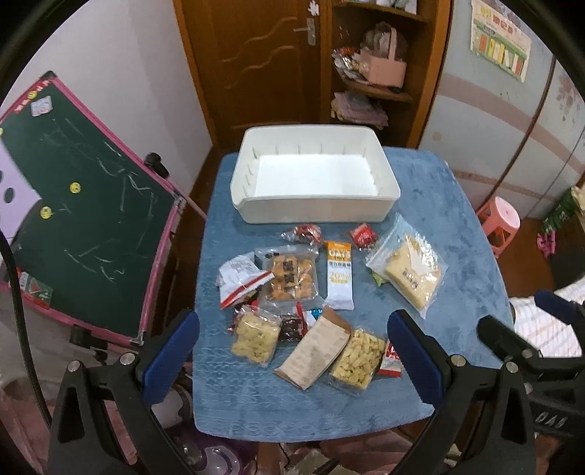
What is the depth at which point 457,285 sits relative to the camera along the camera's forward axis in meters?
0.359

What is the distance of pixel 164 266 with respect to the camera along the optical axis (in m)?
1.070

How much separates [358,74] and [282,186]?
0.882 meters

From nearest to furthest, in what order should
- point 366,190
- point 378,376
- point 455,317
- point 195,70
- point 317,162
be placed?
point 378,376, point 455,317, point 366,190, point 317,162, point 195,70

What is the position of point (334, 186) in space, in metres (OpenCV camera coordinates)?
(0.102, -0.141, 0.499)

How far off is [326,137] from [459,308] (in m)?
0.495

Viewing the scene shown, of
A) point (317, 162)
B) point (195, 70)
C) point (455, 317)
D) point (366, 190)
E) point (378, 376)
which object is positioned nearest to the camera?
point (378, 376)

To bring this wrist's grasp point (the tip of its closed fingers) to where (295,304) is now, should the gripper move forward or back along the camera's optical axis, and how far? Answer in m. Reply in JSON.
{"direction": "forward", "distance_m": 0.214}

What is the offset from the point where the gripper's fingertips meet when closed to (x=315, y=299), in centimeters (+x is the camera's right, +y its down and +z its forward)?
(3.9, 4.7, 21.5)

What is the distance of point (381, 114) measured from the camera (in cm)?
103.1

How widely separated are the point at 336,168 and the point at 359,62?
33.97 inches

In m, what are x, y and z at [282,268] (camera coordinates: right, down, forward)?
(-0.013, 0.033, 0.368)

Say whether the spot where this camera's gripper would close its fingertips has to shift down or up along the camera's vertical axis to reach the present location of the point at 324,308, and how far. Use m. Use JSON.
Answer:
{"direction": "down", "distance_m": 0.055}

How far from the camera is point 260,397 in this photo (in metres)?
0.295

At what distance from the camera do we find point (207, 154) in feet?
5.084

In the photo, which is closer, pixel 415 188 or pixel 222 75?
pixel 415 188

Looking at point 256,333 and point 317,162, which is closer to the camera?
point 256,333

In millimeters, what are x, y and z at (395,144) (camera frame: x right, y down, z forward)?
(554, -547, 1011)

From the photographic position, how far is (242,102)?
1.326m

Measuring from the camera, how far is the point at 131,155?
0.514 meters

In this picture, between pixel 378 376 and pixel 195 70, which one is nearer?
pixel 378 376

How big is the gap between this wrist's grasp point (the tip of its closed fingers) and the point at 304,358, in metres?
0.215

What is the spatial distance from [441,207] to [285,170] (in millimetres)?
399

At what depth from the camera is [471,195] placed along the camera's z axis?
1.110 meters

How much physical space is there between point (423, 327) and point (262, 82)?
1570 mm

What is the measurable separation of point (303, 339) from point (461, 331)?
1.008ft

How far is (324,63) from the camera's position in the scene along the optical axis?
104.2cm
